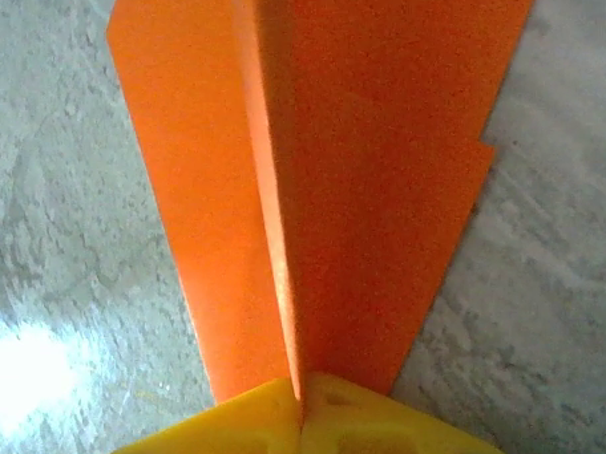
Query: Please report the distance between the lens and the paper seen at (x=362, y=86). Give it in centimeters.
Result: 8.7 cm
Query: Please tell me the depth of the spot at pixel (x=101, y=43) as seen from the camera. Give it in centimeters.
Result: 13.4 cm
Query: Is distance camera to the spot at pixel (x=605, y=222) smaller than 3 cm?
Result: No
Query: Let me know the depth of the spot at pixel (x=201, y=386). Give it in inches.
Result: 4.5 in
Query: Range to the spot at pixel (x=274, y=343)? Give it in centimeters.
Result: 10.3 cm
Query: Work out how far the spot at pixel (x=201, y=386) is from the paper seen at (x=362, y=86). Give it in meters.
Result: 0.073 m
